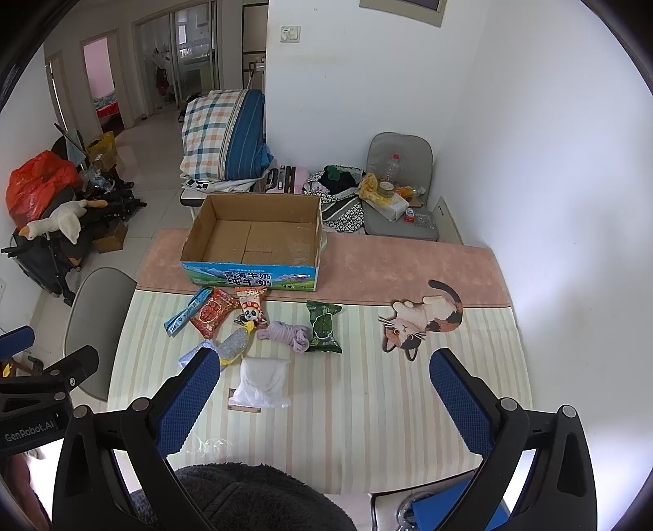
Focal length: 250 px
With pixel (180, 399) as zero, what's the depth of pixel (310, 208)?
Answer: Pixel (310, 208) is 24.3 inches farther back.
What's the distance between pixel (310, 353) and pixel (181, 88)?
Answer: Somewhere around 183.3 inches.
I want to know how far pixel (510, 180) is from the camera.
Answer: It's roughly 26.4 inches from the lens.
Need the camera-distance difference: pixel (181, 88) minus pixel (190, 273).
Answer: Pixel (181, 88) is farther by 89.3 inches.
How far is pixel (190, 273) to pixel (310, 208)?
Answer: Roughly 14.4 inches.
Taking pixel (464, 425) as the reference, how far behind it is pixel (310, 353) in depth?
Answer: Roughly 19.2 inches.
